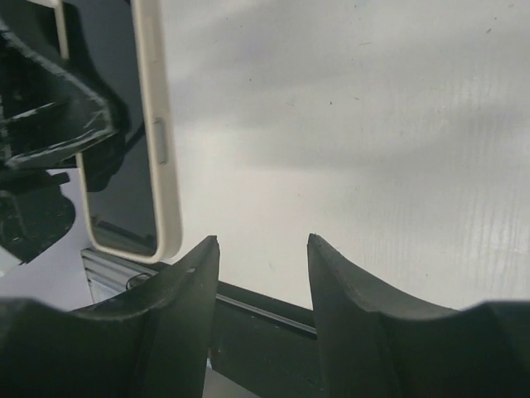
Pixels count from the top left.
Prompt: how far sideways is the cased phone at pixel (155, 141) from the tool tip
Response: The left-right offset of the cased phone at pixel (155, 141) with respect to the end effector is 4.3 cm to the left.

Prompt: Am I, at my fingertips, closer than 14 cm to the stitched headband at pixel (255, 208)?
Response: I can't tell, because I don't see any stitched headband.

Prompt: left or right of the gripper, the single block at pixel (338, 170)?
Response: I don't see the single block anywhere in the frame.

